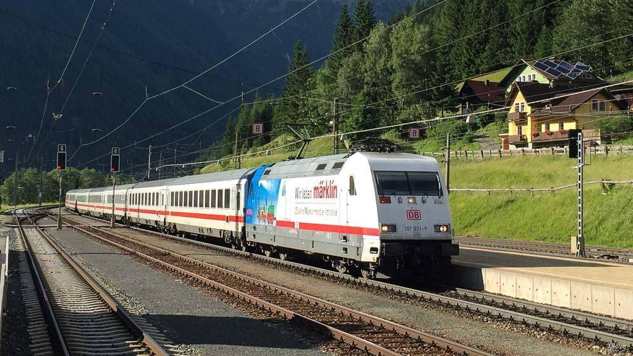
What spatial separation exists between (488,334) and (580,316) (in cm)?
234

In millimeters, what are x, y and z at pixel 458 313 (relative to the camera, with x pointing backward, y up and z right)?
(-13016, -2762, 2901)

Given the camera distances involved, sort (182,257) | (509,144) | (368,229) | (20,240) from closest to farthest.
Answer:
1. (368,229)
2. (182,257)
3. (20,240)
4. (509,144)

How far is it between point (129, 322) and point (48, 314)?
2387mm

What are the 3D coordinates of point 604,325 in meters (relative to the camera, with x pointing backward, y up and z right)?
(-11.47, -2.66, 5.20)

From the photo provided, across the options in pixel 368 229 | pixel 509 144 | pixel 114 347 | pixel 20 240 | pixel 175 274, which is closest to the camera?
pixel 114 347

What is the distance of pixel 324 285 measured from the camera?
56.5ft

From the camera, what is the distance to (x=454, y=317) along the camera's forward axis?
12555mm

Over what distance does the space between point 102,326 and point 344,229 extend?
7529mm

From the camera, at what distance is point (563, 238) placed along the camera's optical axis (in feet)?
118

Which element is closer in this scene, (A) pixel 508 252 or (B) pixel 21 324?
(B) pixel 21 324

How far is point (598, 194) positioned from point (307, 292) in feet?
93.1

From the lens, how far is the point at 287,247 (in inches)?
881

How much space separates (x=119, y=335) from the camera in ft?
37.2

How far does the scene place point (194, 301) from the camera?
49.3 ft

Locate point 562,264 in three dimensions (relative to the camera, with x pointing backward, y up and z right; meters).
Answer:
(-19.20, -2.60, 7.41)

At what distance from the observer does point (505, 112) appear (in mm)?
77125

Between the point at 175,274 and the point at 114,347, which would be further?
the point at 175,274

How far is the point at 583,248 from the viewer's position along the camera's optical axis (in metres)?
23.9

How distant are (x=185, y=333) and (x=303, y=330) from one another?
2118 mm

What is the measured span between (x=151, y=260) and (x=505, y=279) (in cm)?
1390

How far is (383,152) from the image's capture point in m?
18.5
